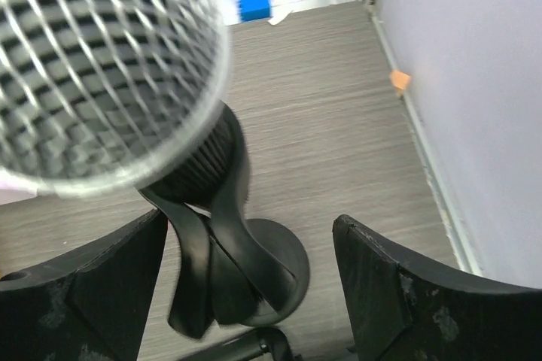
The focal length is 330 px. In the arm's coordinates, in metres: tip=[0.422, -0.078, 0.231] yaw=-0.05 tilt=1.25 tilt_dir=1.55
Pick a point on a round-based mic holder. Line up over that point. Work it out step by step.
Round-based mic holder: pixel (245, 270)
Where the gripper would land: (248, 218)
Gap right in the image ≈ 0.001 m
Gap up in the image ≈ -0.025 m
Image right, in the arm's axes = (cos(yaw), sin(yaw)) = (cos(-0.05), sin(-0.05)) = (0.999, -0.050)
Image up, in the arm's axes = (-sin(yaw), cos(yaw)) = (0.050, 0.999)
Move = gap right × image right + gap up × image up = 0.001 × (0.999, -0.050) + (-0.025) × (0.050, 0.999) = (0.000, -0.025) m
New position = tip + move = (0.422, -0.078) + (0.000, -0.025) = (0.422, -0.103) m
Distance to move = √(0.000² + (-0.025)²) = 0.025 m
Lined up already (within 0.02 m)? 0.025 ≥ 0.02, so no
